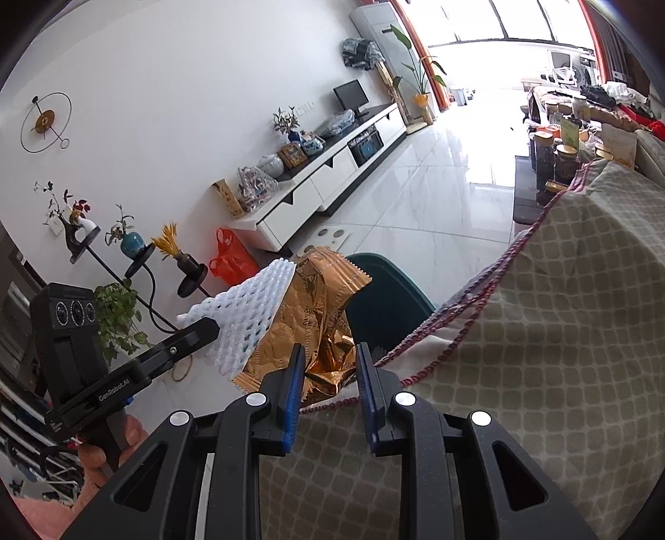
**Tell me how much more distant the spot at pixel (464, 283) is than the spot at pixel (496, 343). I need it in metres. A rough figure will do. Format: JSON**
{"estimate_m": 0.9}

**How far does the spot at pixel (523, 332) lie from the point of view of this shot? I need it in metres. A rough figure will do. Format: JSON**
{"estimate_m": 0.1}

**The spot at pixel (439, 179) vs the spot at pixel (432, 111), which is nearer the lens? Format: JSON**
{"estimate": "spot at pixel (439, 179)"}

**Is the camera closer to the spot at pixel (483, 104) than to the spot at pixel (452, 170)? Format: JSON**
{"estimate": false}

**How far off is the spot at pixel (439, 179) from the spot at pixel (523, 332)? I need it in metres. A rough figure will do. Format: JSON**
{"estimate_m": 1.8}

